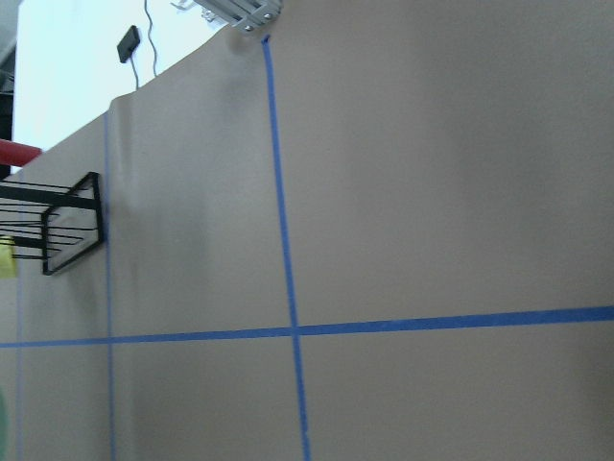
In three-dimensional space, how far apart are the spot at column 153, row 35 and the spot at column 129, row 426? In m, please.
Approximately 0.752 metres
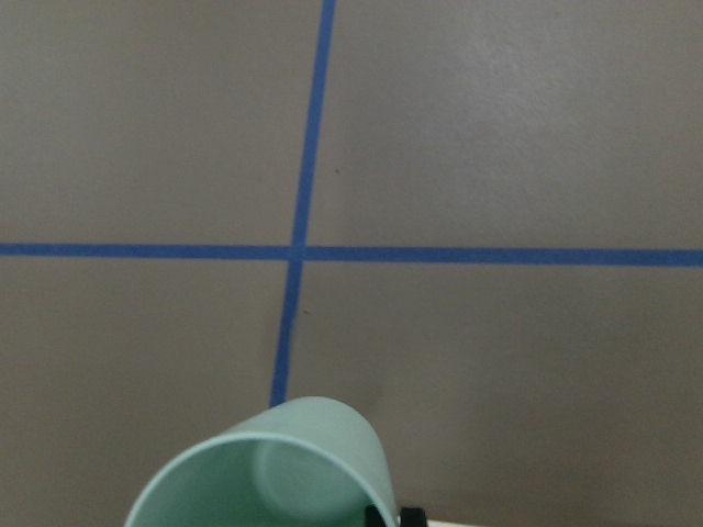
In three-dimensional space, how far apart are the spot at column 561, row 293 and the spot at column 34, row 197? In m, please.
Approximately 0.373 metres
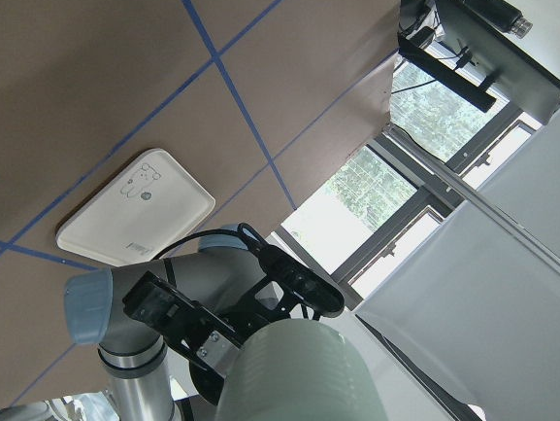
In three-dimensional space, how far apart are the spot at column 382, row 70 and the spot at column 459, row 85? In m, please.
Approximately 0.201 metres
